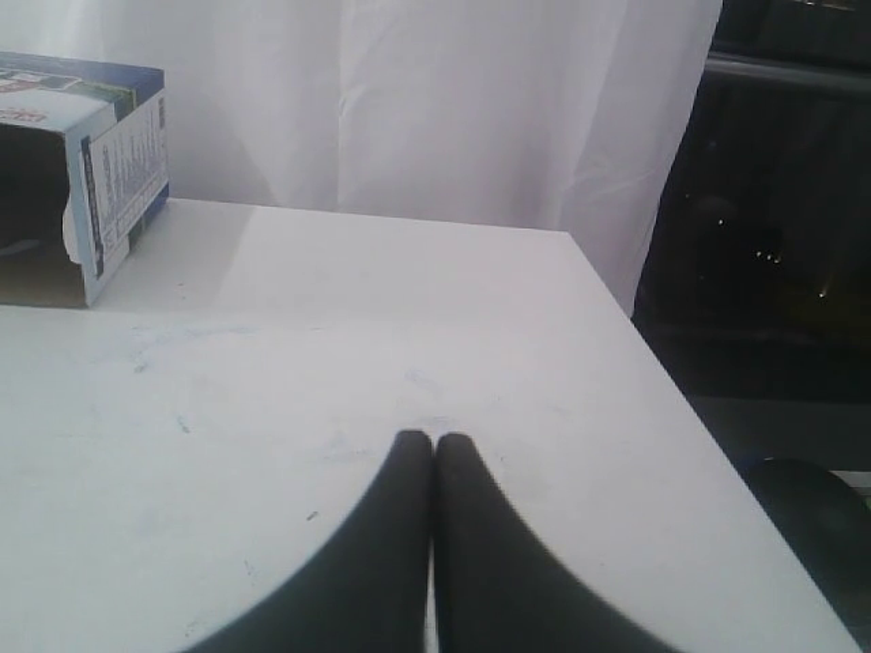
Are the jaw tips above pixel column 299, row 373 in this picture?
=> no
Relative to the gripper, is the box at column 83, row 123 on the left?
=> yes
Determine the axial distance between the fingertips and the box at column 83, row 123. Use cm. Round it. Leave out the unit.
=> 38
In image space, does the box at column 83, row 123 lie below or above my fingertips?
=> above
